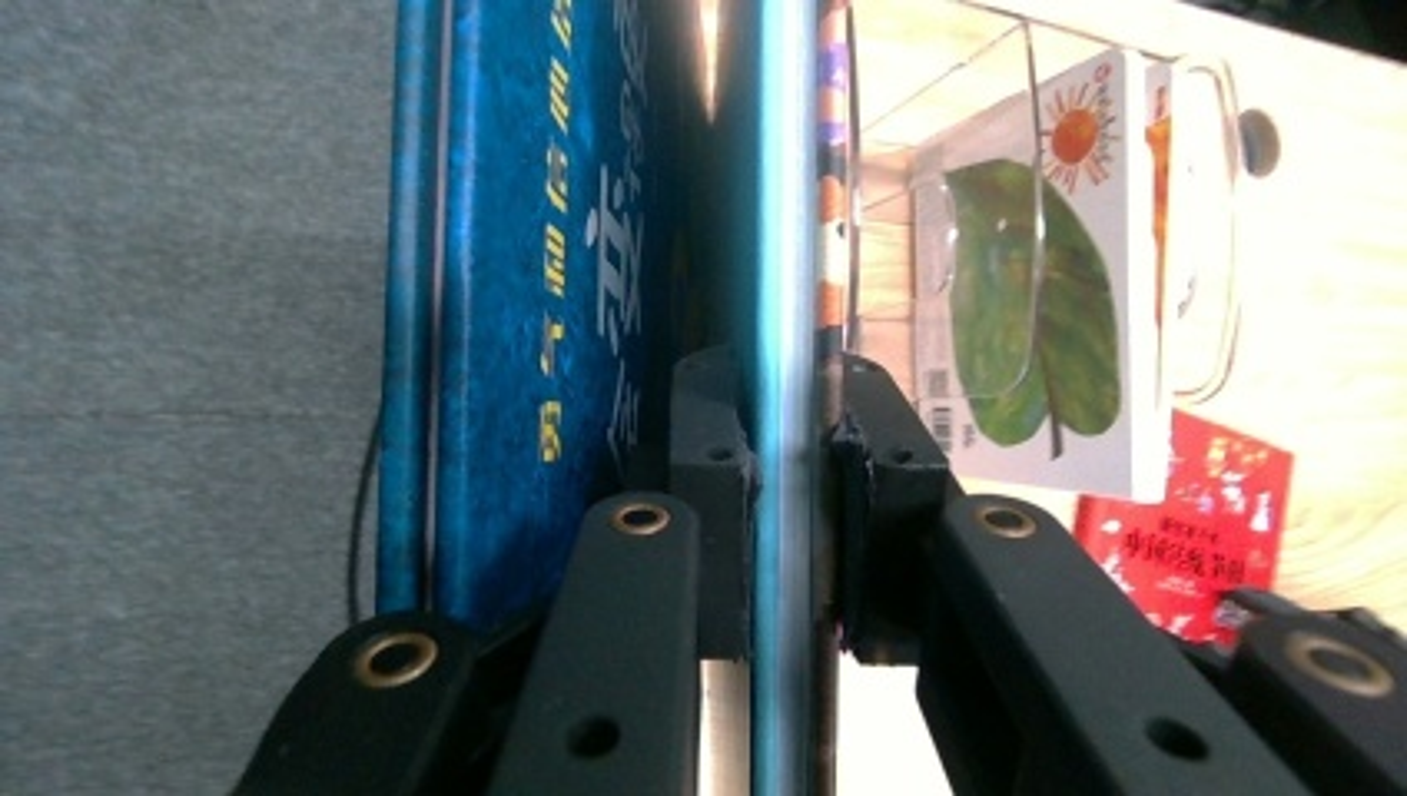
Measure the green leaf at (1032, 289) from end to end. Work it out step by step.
True size ≈ 11.4 cm
Edges: (1026, 169), (1040, 427)
Apparent size = √((1040 − 1026)² + (427 − 169)²) = 258 px
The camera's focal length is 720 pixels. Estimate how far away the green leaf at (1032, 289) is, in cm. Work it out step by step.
Depth = focal length × true size / apparent size = 720 × 11.4 / 258 = 31.8 cm
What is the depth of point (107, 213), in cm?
80.4
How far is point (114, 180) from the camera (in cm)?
80.7
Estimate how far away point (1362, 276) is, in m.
0.54
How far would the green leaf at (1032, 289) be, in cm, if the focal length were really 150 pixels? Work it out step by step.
Depth = focal length × true size / apparent size = 150 × 11.4 / 258 = 6.6 cm
